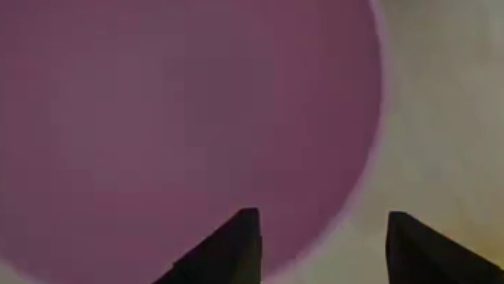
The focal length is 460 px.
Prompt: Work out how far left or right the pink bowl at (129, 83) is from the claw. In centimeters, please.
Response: 7.5 centimeters left.

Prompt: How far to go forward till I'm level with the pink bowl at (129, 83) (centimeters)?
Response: Roughly 10.3 centimeters.

